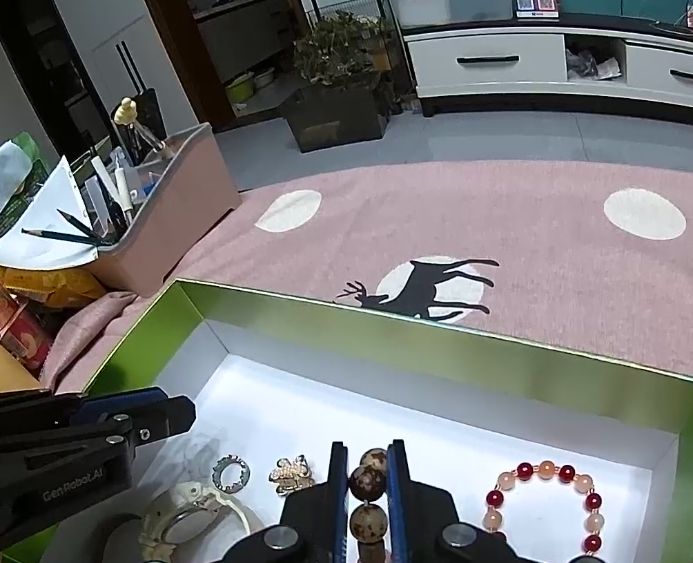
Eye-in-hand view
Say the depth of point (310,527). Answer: About 79 millimeters
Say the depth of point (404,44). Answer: About 1462 millimeters
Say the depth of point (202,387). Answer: About 268 millimeters
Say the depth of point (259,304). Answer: About 212 millimeters
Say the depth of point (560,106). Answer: About 1433 millimeters
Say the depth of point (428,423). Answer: About 203 millimeters
